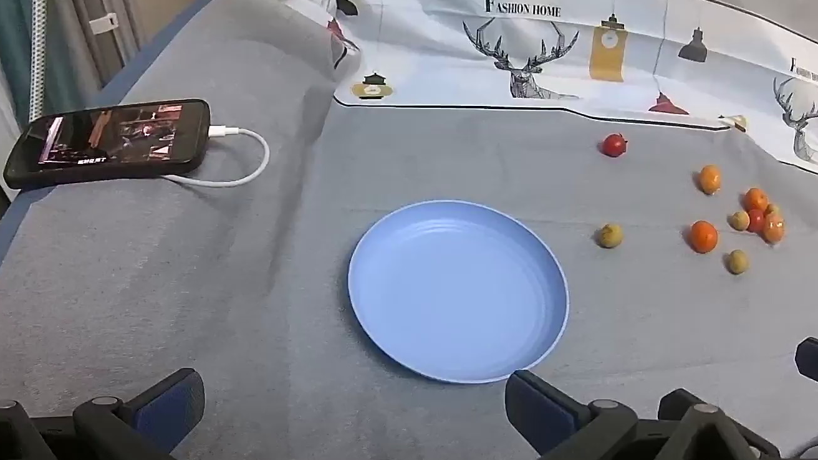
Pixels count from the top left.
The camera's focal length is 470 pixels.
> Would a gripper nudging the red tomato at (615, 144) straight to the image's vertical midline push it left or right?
left
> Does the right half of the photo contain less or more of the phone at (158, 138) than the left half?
less
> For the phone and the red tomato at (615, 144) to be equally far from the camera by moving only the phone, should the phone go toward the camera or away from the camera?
away from the camera
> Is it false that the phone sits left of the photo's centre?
no
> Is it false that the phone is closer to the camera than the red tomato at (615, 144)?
no
